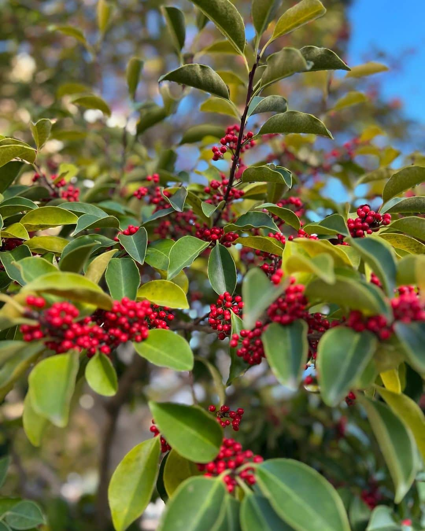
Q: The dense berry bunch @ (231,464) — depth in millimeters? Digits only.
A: 456
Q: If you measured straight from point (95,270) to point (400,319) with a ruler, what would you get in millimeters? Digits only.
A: 228
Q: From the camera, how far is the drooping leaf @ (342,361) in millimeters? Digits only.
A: 421
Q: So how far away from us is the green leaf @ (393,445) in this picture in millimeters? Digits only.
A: 428
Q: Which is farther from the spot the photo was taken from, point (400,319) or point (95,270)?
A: point (95,270)
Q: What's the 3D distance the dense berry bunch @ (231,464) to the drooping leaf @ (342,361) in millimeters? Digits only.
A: 107
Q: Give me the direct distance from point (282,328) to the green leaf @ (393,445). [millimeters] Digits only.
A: 103
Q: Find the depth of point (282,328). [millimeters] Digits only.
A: 459
